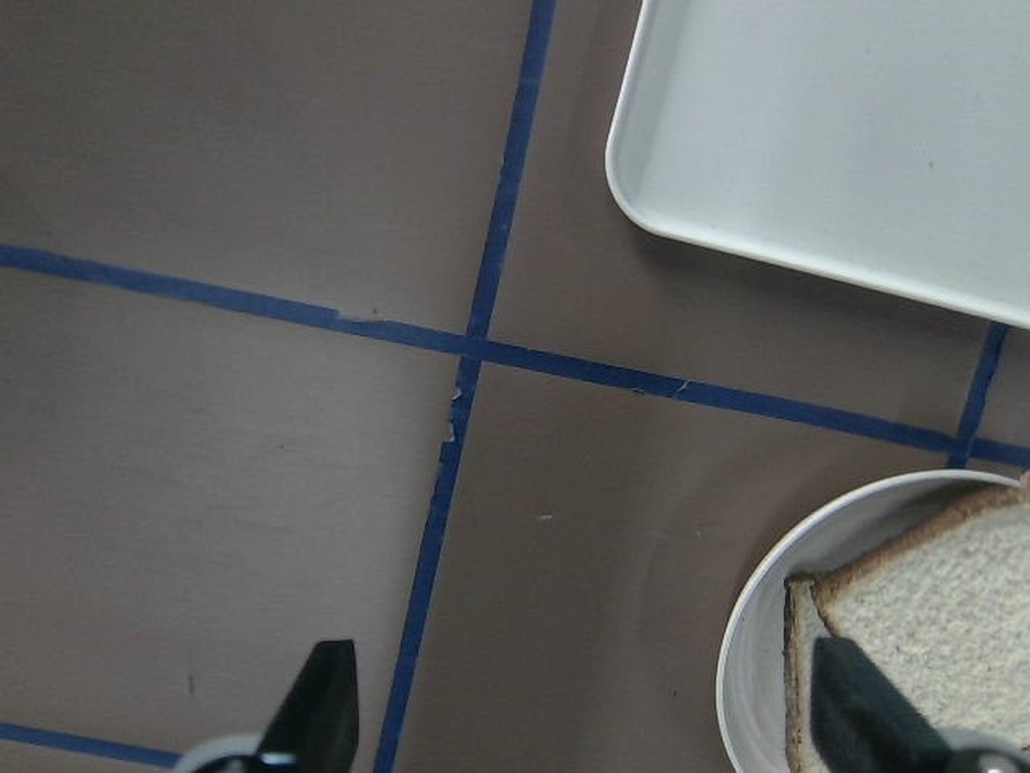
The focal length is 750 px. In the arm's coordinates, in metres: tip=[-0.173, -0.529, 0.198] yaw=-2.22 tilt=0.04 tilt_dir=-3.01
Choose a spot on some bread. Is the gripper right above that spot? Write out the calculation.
Bread: at (935, 603)
Going straight down, the gripper lands at: (535, 450)
Offset right in the image ≈ 0.179 m
Offset up in the image ≈ -0.069 m
Image right, in the arm's axes = (cos(yaw), sin(yaw)) = (cos(-2.22), sin(-2.22)) = (-0.605, -0.797)
Image up, in the arm's axes = (-sin(yaw), cos(yaw)) = (0.797, -0.605)
Move = offset right * image right + offset up * image up = 0.179 * (-0.605, -0.797) + (-0.069) * (0.797, -0.605) = (-0.163, -0.101) m
Target = tip + move = (-0.173, -0.529) + (-0.163, -0.101) = (-0.336, -0.630) m
Distance to move = sqrt((-0.163)^2 + (-0.101)^2) = 0.192 m
Lined up (within 0.02 m)? 0.192 >= 0.02, so no
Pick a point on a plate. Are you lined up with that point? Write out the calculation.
Plate: at (877, 511)
Going straight down, the gripper lands at: (535, 450)
Offset right in the image ≈ 0.161 m
Offset up in the image ≈ -0.032 m
Image right, in the arm's axes = (cos(yaw), sin(yaw)) = (cos(-2.22), sin(-2.22)) = (-0.605, -0.797)
Image up, in the arm's axes = (-sin(yaw), cos(yaw)) = (0.797, -0.605)
Move = offset right * image right + offset up * image up = 0.161 * (-0.605, -0.797) + (-0.032) * (0.797, -0.605) = (-0.123, -0.109) m
Target = tip + move = (-0.173, -0.529) + (-0.123, -0.109) = (-0.296, -0.638) m
Distance to move = sqrt((-0.123)^2 + (-0.109)^2) = 0.164 m
Lined up (within 0.02 m)? 0.164 >= 0.02, so no
